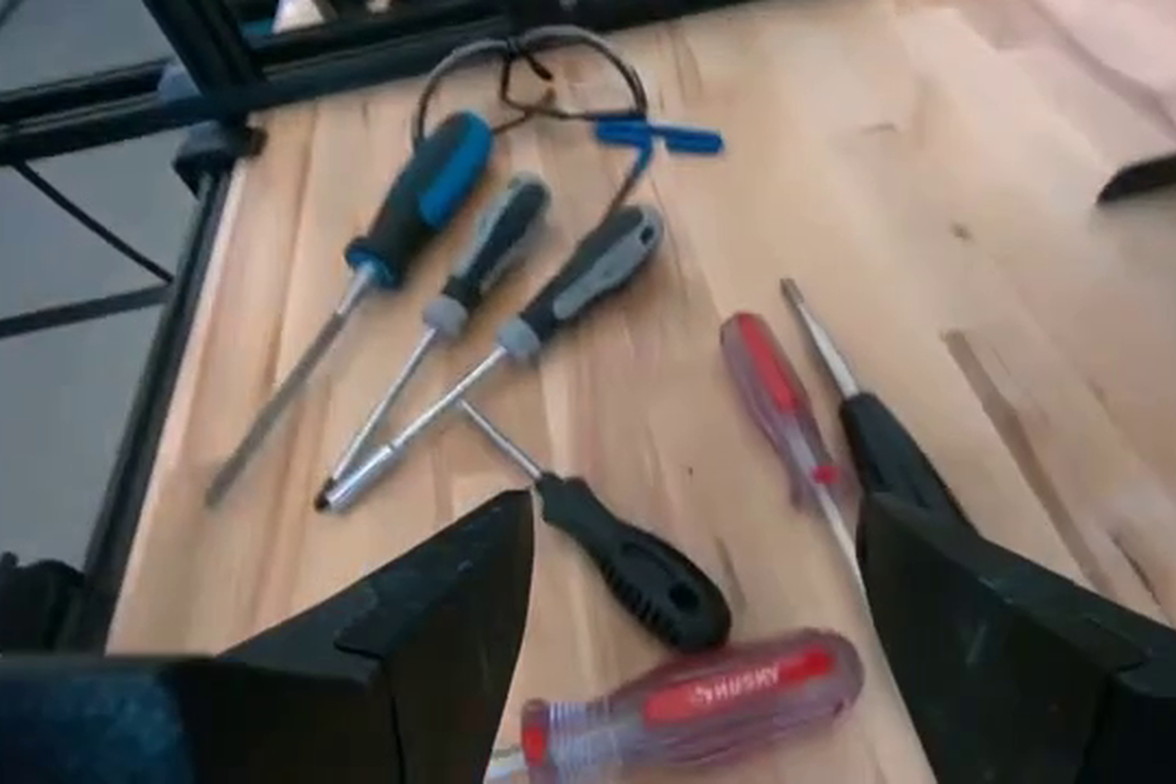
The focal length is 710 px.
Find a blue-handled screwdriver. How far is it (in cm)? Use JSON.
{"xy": [438, 177], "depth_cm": 38.0}
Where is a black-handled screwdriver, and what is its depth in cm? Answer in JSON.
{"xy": [665, 589], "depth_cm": 23.3}
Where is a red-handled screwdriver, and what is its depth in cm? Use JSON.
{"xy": [732, 697], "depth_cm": 20.8}
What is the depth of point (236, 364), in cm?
35.4
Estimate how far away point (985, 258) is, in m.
0.334
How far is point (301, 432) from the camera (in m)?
0.323
